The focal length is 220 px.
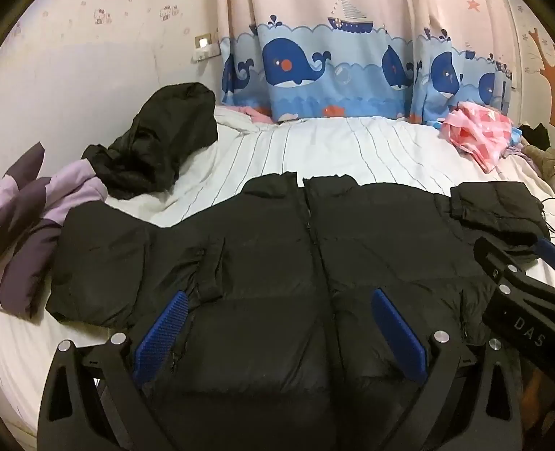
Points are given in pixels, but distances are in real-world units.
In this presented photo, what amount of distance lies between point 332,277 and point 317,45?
0.97m

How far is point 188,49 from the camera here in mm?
842

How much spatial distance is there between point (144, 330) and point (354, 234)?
10.56 inches

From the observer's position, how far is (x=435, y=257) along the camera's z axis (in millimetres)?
214

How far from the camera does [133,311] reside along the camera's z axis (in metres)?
0.19

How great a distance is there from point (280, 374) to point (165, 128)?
2.071ft

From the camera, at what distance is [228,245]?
11.70 inches

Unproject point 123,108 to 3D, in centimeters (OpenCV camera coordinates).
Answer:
(-70.2, -53.5, 72.2)

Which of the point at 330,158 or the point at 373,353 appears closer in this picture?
the point at 373,353

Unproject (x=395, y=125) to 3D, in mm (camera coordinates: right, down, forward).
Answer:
(439, -375, 682)

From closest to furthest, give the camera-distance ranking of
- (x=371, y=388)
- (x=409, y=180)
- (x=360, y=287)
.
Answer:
(x=371, y=388) < (x=360, y=287) < (x=409, y=180)

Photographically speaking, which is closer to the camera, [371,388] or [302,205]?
[371,388]

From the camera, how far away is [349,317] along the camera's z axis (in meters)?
0.18

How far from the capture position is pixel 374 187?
1.269ft

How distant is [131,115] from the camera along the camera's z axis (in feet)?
2.57

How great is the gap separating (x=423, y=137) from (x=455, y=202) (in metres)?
0.43

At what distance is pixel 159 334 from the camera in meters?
0.07

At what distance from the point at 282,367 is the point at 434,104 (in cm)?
105.9

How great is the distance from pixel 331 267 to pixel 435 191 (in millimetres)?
347

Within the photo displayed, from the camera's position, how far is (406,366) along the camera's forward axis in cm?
6.2

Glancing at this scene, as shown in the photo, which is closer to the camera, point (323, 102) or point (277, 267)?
point (277, 267)

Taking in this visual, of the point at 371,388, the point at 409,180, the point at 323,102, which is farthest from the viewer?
the point at 323,102

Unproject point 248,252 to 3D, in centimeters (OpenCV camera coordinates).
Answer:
(-3.7, 3.4, 27.9)
